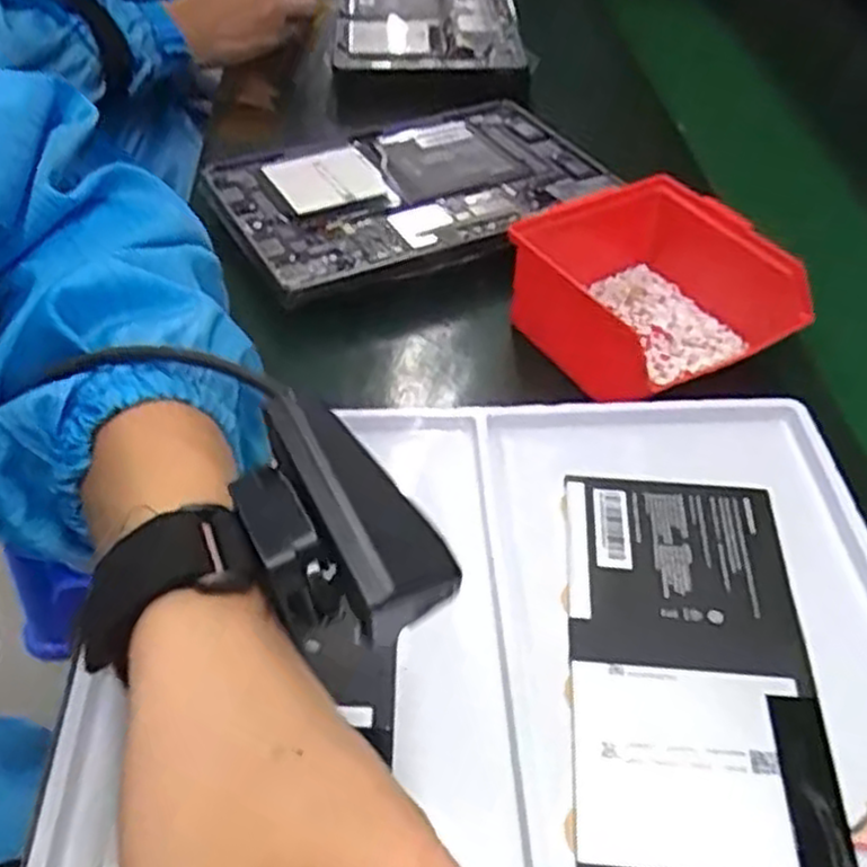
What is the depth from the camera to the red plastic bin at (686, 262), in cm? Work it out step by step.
Opposite edges: (512, 290), (811, 290)
Physical size parallel to the image plane ≈ 17.4 cm
Size in pixels = 811 - 512 = 299 px
Focal length ≈ 840 px
Distance = focal length * physical size / size in pixels = 840 * 17.4 / 299 = 48.9 cm
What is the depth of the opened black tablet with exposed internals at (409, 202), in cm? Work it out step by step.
Opposite edges: (232, 241), (591, 156)
Physical size parallel to the image plane ≈ 25.7 cm
Size in pixels = sqrt((591 - 232)^2 + (241 - 156)^2) = 369 px
Distance = focal length * physical size / size in pixels = 840 * 25.7 / 369 = 58.5 cm
